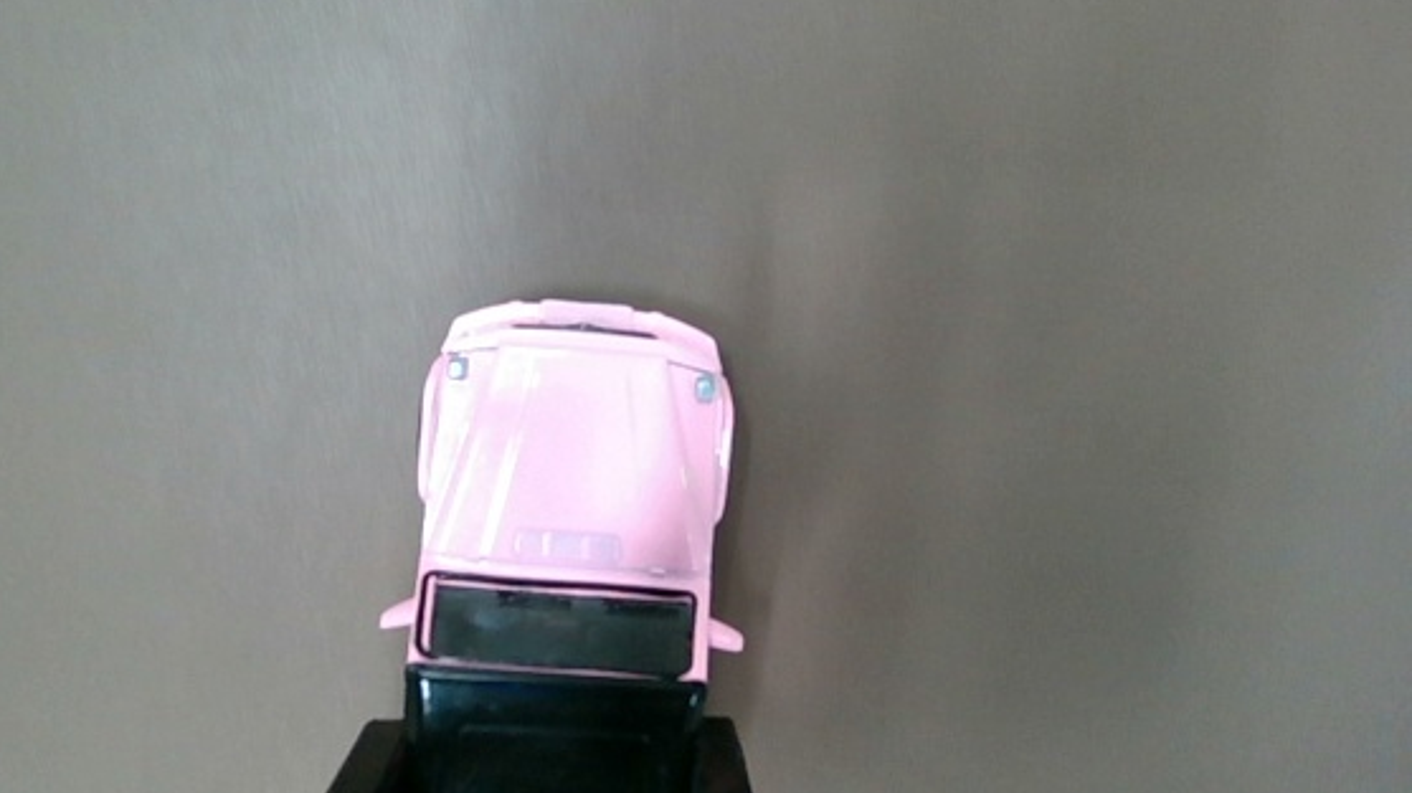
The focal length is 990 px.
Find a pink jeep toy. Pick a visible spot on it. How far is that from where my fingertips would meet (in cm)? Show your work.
Where the fingertips would meet: at (547, 770), depth ≈ 16.4 cm
Pink jeep toy: at (576, 419), depth ≈ 14.6 cm
Forward = object depth - fingertip depth = 14.6 - 16.4 = -1.8 cm
Right of the fingertips ≈ 0.6 cm
Down from the fingertips ≈ -5.9 cm
Total distance = sqrt(forward^2 + right^2 + down^2) = sqrt((-1.8)^2 + 0.6^2 + (-5.9)^2) = 6.2 cm
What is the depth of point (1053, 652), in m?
0.187
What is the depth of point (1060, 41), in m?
0.173
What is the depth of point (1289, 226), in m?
0.176
